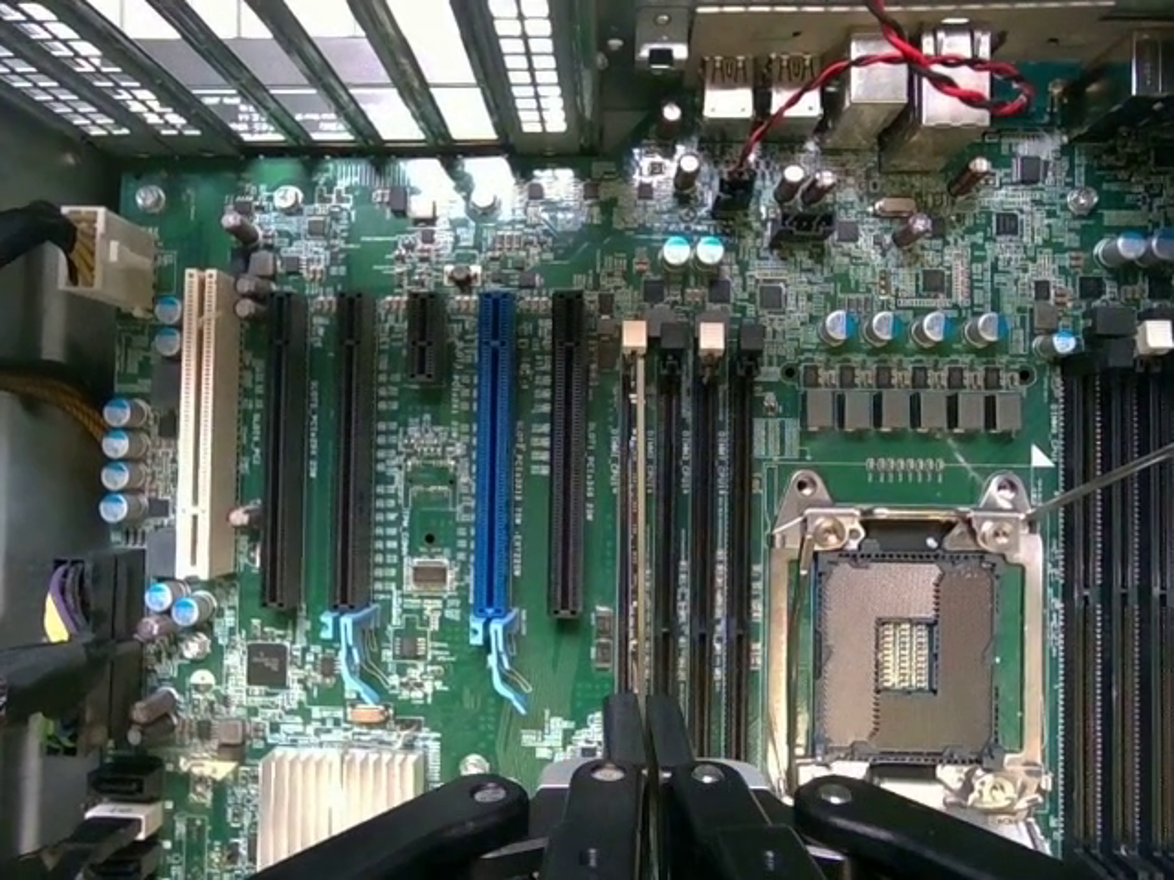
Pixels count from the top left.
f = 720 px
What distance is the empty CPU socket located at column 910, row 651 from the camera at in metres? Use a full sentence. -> Seen from the camera, the empty CPU socket located at column 910, row 651 lies at a depth of 0.202 m.
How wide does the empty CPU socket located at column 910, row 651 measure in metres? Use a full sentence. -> To fit around the empty CPU socket located at column 910, row 651, the fingers should spread 0.047 m.
